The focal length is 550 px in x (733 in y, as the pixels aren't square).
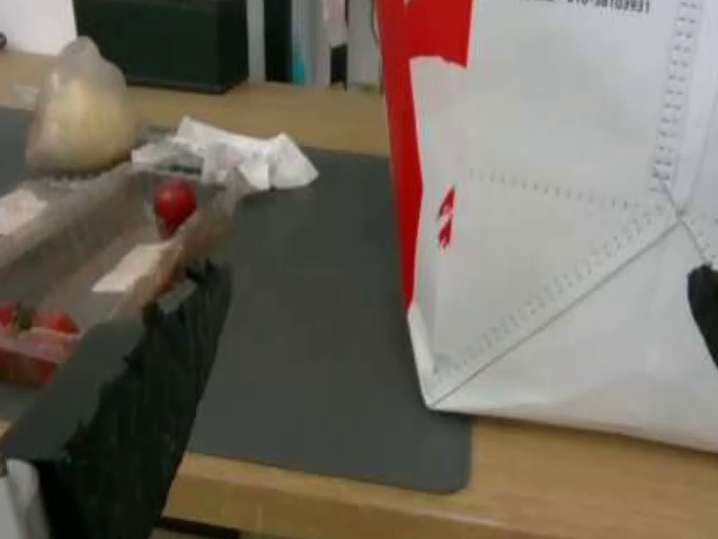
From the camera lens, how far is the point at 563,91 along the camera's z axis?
228mm

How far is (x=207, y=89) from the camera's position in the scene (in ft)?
2.607

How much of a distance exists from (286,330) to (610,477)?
192mm

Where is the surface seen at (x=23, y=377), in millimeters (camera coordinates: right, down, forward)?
(-168, 41, 294)

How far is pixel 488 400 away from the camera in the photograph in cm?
27.3

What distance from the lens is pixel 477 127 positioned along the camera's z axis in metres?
0.245

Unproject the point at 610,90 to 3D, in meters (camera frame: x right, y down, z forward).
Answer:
(0.105, -0.056, 0.222)

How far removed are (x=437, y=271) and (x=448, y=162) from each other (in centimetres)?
4.0

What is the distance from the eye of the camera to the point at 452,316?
270mm

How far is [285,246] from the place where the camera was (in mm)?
429

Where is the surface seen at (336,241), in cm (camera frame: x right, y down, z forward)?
(-1.6, -1.6, 43.7)

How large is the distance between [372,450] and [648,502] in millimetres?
133

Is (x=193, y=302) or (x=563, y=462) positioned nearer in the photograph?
(x=193, y=302)

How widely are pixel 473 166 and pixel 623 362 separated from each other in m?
0.101

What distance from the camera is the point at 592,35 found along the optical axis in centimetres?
21.9

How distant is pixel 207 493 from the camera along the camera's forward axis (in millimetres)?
261

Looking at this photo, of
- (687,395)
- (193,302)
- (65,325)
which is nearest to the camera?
(193,302)

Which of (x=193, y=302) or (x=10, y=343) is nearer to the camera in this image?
(x=193, y=302)

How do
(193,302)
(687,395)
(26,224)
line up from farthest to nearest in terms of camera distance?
(26,224), (687,395), (193,302)

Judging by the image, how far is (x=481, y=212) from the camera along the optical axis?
25.3 cm

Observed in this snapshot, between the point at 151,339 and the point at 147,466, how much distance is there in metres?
0.015

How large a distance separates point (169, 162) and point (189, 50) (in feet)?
1.068

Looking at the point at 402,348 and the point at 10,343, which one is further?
the point at 402,348
